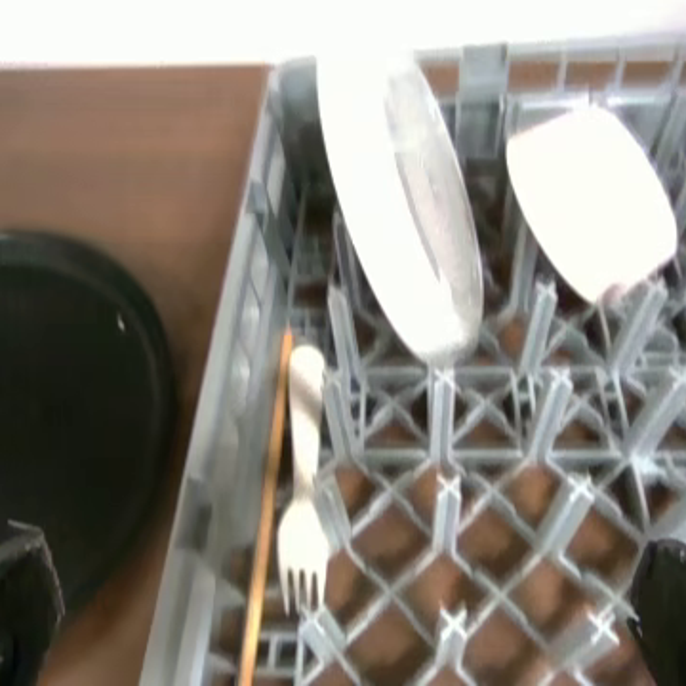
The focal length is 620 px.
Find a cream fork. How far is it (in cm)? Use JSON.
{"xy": [303, 549], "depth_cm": 30.9}
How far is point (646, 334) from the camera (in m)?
0.332
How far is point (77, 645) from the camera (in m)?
0.324
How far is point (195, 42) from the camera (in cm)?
62.6
